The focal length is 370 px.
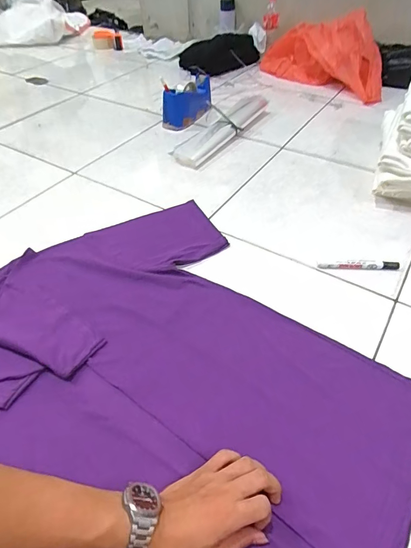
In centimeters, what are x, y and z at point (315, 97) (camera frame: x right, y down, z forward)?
(32.6, -52.4, 108.7)

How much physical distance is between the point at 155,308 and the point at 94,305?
104 mm

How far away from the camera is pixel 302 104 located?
107.4 cm

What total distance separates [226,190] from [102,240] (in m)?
0.305

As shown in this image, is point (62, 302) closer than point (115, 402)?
No

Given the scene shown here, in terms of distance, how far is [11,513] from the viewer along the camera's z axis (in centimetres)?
30.0

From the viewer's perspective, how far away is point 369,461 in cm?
45.2

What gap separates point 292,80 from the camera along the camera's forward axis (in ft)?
3.850

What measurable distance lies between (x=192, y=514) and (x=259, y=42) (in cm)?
131.1

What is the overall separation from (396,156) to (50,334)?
27.63 inches

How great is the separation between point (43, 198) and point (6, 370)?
0.474m

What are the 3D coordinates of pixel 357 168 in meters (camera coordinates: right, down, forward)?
(0.374, -0.260, 0.903)

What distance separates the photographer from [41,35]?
64.88 inches

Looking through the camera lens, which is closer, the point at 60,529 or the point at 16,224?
the point at 60,529

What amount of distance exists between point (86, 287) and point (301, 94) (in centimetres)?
89.1

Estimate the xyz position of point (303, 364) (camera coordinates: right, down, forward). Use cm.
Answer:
(14.4, 13.3, 54.0)

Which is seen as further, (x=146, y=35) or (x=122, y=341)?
(x=146, y=35)

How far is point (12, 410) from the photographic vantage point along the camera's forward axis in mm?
510

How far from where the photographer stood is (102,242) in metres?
0.742

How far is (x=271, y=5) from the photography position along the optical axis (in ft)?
3.609

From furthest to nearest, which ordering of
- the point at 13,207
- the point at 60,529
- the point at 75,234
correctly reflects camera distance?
the point at 13,207 → the point at 75,234 → the point at 60,529

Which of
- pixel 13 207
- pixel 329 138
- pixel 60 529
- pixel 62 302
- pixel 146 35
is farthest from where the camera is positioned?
pixel 146 35

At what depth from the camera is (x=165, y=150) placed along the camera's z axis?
37.44 inches
